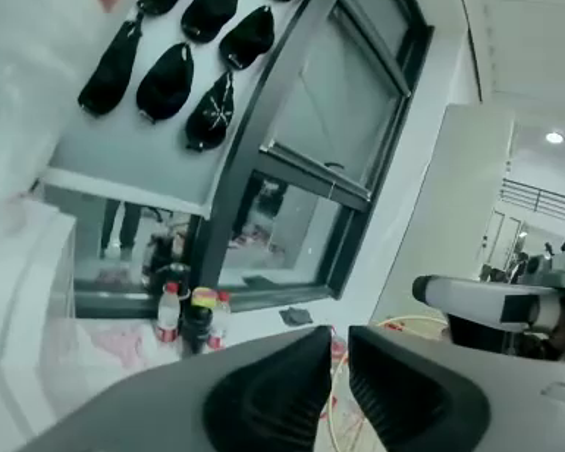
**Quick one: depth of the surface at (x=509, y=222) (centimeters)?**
Roughly 123.3 cm.

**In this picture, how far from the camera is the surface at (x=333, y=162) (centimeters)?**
112.9 cm, roughly.

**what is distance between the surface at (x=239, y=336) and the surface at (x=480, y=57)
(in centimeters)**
The distance is about 273.9 cm.

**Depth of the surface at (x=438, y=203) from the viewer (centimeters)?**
Roughly 106.2 cm.

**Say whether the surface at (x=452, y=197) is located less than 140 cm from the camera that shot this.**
Yep.

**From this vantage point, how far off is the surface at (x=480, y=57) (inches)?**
Estimated at 46.4 in.

